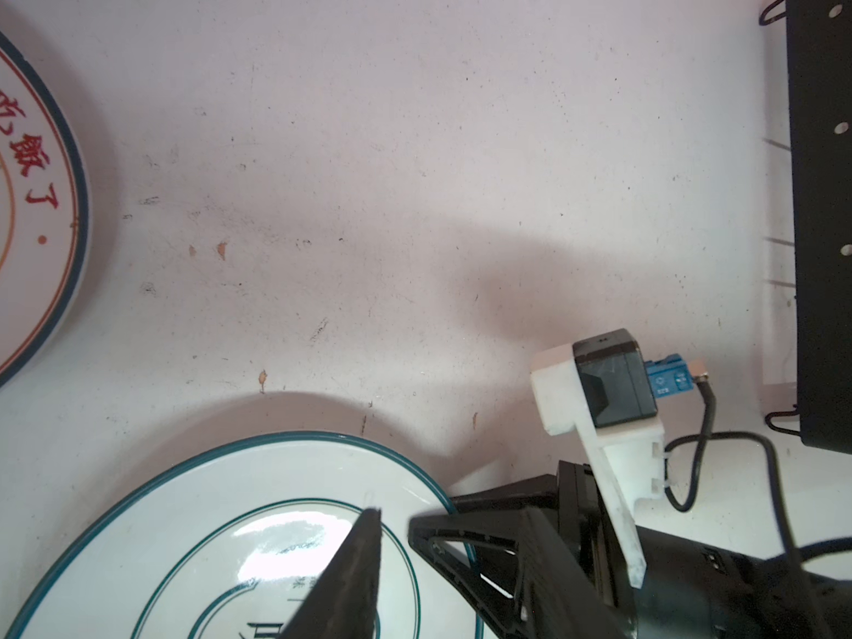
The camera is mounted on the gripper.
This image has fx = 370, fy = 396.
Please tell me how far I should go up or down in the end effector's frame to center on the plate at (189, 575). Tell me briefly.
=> The gripper should go 3.1 inches down.
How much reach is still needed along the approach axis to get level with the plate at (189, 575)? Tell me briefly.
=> About 1.4 inches along the axis.
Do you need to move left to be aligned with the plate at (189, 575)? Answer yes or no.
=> yes
